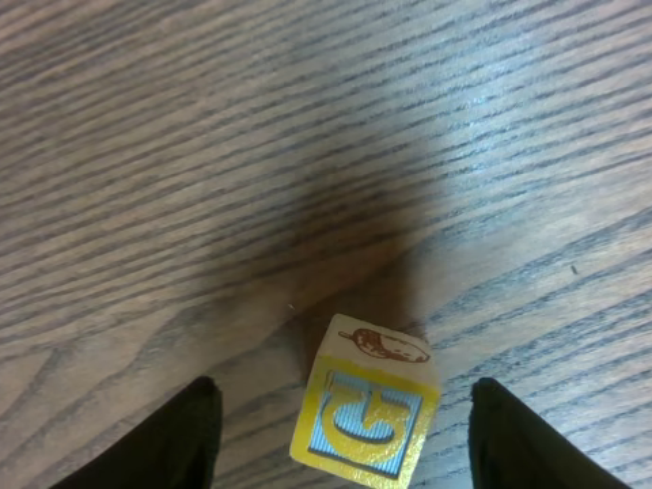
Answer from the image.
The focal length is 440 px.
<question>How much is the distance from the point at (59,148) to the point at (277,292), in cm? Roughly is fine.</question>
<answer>~8 centimeters</answer>
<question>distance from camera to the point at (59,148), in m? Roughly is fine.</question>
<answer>~0.14 meters</answer>
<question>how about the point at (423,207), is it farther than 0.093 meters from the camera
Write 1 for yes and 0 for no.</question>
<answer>1</answer>
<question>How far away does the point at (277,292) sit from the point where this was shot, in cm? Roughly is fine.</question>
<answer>~13 centimeters</answer>
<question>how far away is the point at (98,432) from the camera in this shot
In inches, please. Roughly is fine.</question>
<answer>~6 inches</answer>
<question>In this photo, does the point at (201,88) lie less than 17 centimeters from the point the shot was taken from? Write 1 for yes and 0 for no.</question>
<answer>1</answer>
